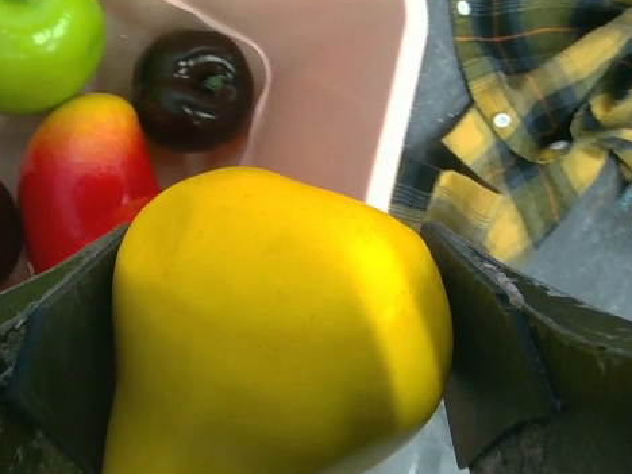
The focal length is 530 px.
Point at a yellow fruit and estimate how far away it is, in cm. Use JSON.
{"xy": [284, 339], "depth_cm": 8.9}
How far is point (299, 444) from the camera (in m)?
0.087
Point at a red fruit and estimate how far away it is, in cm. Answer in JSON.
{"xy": [88, 178], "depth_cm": 21.5}
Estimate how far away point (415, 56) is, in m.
0.210
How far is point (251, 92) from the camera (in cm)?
27.6
